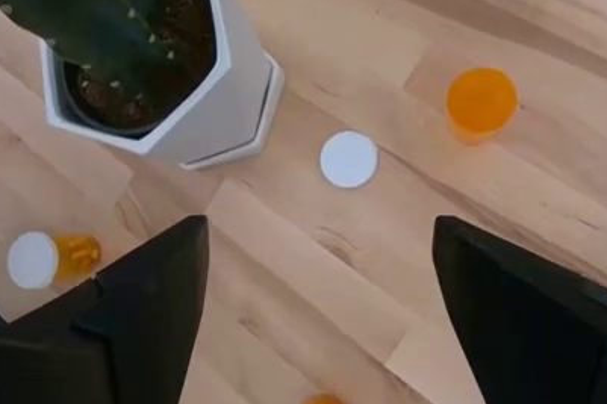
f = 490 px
| gripper tip distance to the white cap at (34, 253) | 14.1 inches |
